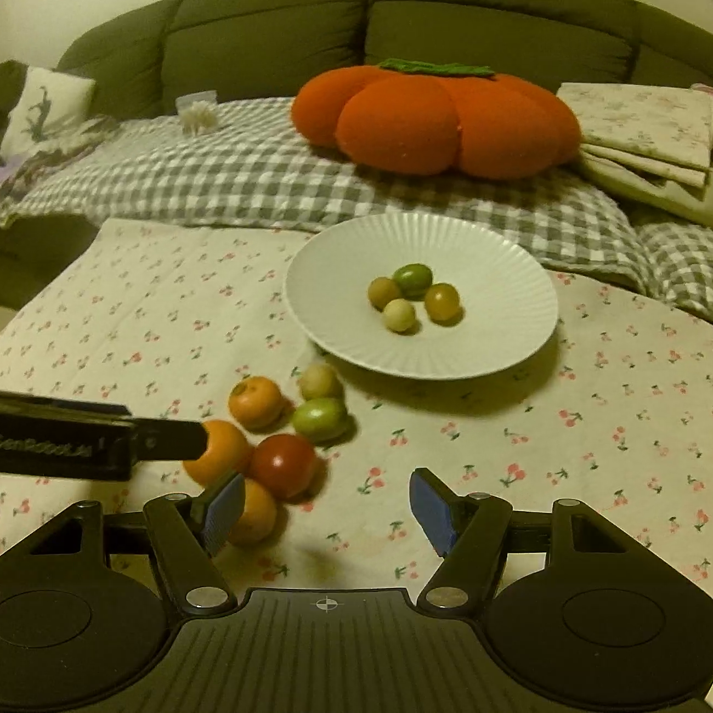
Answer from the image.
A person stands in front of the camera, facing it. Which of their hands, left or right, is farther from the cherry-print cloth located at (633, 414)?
right

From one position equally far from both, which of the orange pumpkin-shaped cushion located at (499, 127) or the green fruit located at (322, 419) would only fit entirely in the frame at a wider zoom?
the orange pumpkin-shaped cushion

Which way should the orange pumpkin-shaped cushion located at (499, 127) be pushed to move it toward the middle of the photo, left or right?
left

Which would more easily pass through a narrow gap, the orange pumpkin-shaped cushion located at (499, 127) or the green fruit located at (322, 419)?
the green fruit

